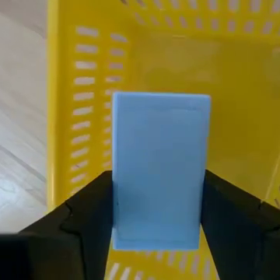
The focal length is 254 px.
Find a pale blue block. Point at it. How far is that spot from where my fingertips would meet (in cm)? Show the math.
Where the fingertips would meet: at (158, 181), depth ≈ 10.9 cm
Pale blue block: at (160, 166), depth ≈ 9.0 cm
Ahead = object depth - fingertip depth = 9.0 - 10.9 = -1.9 cm
Right of the fingertips ≈ -0.1 cm
Down from the fingertips ≈ -0.8 cm
Straight-line distance = sqrt(ahead^2 + right^2 + down^2) = sqrt((-1.9)^2 + (-0.1)^2 + (-0.8)^2) = 2.1 cm
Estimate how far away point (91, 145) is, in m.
0.129
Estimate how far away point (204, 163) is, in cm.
9.1
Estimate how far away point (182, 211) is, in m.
0.093
